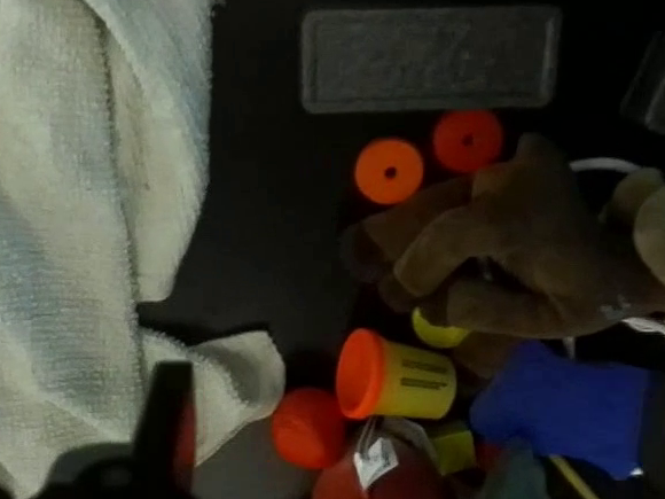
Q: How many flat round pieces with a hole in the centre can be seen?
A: There are two flat round pieces with a central hole.
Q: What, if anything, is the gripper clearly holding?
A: Nothing that can be seen
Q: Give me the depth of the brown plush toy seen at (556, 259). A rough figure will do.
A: 398 millimetres.
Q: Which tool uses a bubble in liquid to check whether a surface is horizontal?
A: A spirit level
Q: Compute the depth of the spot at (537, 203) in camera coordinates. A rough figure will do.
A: 397 millimetres.
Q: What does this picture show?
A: A dark surface holds a pale towel on the left and a clutter of colourful items on the right, including a soft brown object, a yellow tub and bright round pieces.
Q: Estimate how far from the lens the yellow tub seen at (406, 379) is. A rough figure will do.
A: 456 millimetres.
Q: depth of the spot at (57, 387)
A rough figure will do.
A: 430 millimetres.
